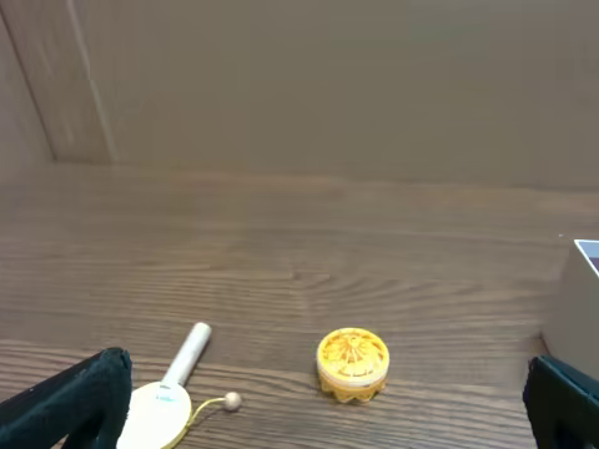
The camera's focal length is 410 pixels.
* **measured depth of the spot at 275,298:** 377 millimeters
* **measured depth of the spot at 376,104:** 574 millimeters
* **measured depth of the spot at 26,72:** 522 millimeters
